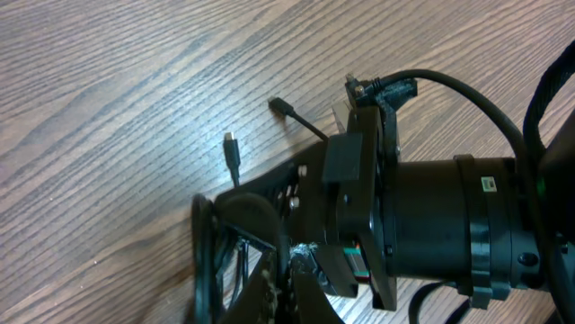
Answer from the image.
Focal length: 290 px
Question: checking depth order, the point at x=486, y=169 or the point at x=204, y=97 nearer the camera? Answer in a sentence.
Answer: Comparing how far the point at x=486, y=169 and the point at x=204, y=97 are from the camera, the nearer is the point at x=486, y=169.

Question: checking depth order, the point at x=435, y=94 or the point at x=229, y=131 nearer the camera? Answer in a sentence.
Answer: Comparing how far the point at x=435, y=94 and the point at x=229, y=131 are from the camera, the nearer is the point at x=229, y=131.

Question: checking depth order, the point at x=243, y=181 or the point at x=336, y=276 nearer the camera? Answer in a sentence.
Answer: Comparing how far the point at x=243, y=181 and the point at x=336, y=276 are from the camera, the nearer is the point at x=336, y=276.

